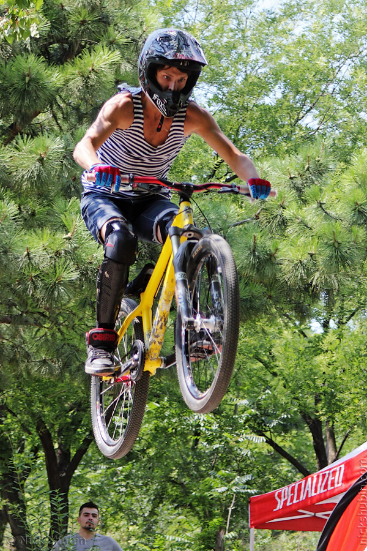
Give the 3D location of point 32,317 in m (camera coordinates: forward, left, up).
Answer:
(13.06, 1.49, -0.41)

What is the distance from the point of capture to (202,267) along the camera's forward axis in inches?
218

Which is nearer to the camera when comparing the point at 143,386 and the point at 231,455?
the point at 143,386

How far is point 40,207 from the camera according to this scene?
11.9 m

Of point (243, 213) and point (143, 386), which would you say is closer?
point (143, 386)

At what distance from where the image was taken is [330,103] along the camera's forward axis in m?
36.8

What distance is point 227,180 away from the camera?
113ft

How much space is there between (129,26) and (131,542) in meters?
14.2

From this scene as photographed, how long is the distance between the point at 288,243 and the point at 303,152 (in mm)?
1090

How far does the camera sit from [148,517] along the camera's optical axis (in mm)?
26531

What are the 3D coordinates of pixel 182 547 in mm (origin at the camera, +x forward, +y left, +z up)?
(23687, 16, -4881)

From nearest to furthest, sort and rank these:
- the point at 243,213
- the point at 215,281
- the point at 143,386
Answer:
the point at 215,281, the point at 143,386, the point at 243,213

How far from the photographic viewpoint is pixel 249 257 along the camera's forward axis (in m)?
10.7

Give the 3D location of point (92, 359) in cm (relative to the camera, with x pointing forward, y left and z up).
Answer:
(649, 45, -41)

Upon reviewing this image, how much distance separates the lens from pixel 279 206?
11.3m

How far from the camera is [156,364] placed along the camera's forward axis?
20.2 ft

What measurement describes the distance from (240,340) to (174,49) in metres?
24.6

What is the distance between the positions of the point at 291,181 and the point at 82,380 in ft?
12.3

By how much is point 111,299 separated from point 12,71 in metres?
5.44

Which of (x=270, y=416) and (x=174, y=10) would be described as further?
(x=174, y=10)

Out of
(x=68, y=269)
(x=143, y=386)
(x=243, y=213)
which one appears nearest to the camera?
(x=143, y=386)

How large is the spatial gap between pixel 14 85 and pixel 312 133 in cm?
2673

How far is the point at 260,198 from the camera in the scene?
5.96m
